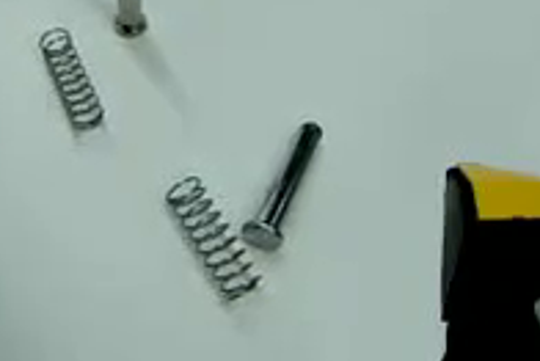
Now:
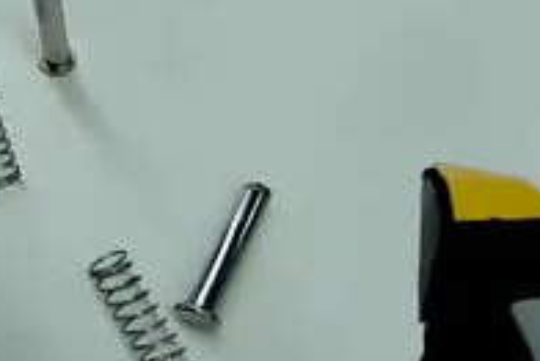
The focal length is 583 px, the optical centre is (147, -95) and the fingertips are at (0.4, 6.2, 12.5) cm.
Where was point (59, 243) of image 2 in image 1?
[136, 177]
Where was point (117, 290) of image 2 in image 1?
[191, 214]
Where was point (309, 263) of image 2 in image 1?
[356, 203]
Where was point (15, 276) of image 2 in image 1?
[96, 206]
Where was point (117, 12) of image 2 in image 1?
out of view
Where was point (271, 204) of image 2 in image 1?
[323, 143]
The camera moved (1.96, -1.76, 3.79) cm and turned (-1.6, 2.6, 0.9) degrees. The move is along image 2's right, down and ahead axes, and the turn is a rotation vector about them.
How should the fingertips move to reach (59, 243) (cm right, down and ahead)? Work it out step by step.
In image 1: (136, 177)
Lens distortion: too large to triangulate
Estimated depth ≈ 18.5 cm
Right of the camera ≈ -3.2 cm
Down from the camera ≈ 12.3 cm
From the fingertips = (right, down, depth) - fingertips = (-3.2, 12.3, 18.5) - (0.4, 6.2, 12.5) = (-3.6, 6.1, 6.0) cm
Would the fingertips close on that exact spot? no
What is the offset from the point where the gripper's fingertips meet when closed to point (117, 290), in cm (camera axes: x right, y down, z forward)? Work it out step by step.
In image 1: (191, 214)
Lens distortion: too large to triangulate
Estimated depth ≈ 17.0 cm
Right of the camera ≈ -1.1 cm
Down from the camera ≈ 13.3 cm
From the fingertips = (right, down, depth) - fingertips = (-1.1, 13.3, 17.0) - (0.4, 6.2, 12.5) = (-1.5, 7.1, 4.5) cm
Would the fingertips close on that exact spot? no
